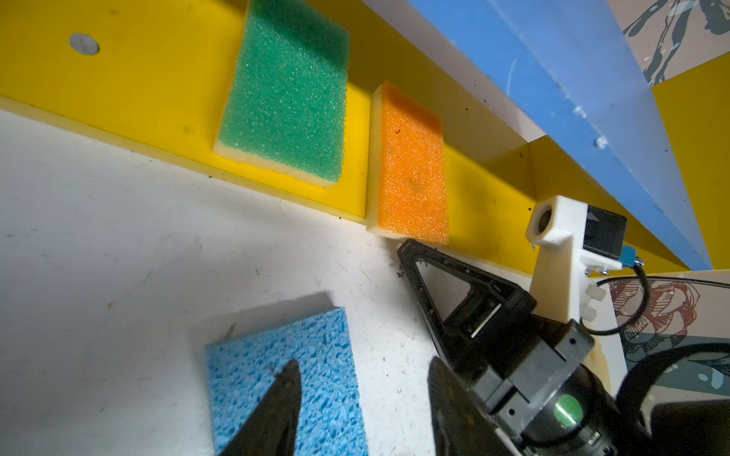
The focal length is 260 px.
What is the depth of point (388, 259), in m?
0.210
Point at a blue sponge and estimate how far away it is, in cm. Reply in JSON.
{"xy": [244, 361], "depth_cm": 12.5}
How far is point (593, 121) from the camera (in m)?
0.090
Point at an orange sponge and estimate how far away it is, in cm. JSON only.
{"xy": [407, 174], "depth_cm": 19.5}
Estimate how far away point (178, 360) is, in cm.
12.3
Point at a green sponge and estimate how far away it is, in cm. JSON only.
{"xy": [282, 125], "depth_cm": 14.6}
